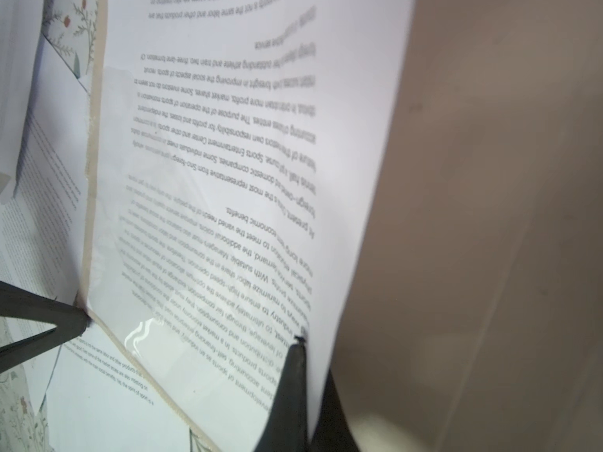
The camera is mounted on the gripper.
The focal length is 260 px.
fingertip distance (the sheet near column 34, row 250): 29.0 cm
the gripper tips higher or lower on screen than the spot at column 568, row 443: higher
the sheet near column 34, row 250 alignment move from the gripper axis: 24.8 cm to the left; 5.1 cm down
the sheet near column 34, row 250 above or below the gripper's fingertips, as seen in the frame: above
